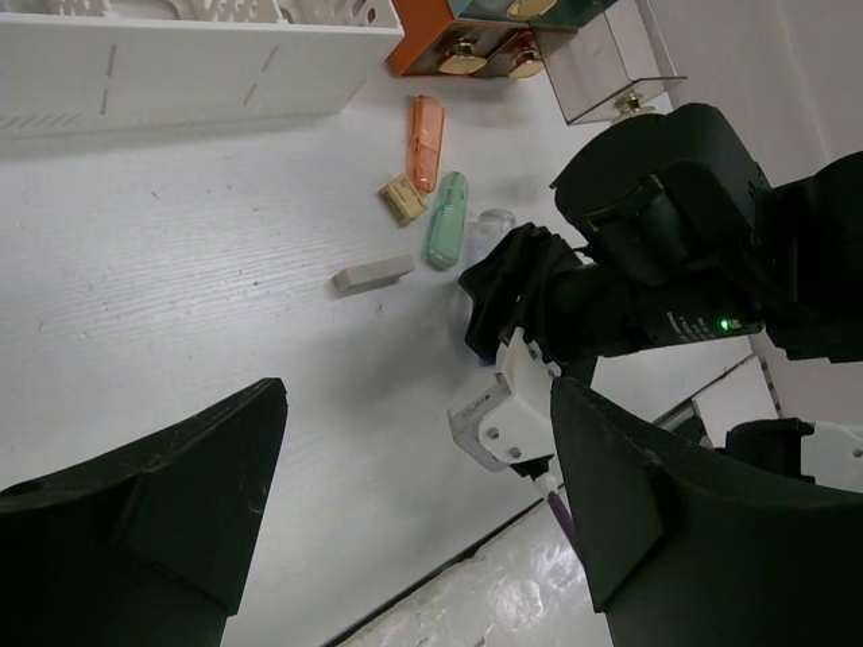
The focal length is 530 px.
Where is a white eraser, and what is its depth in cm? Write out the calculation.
Position in the image: (382, 272)
Endpoints: (335, 283), (414, 266)
Apparent size = √((414 - 335)² + (283 - 266)²) = 81 px
True size ≈ 5.8 cm
Distance = focal length × true size / apparent size = 530 × 5.8 / 81 = 38.0 cm
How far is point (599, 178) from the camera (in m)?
0.228
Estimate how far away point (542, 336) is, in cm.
30.7
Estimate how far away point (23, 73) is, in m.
0.226
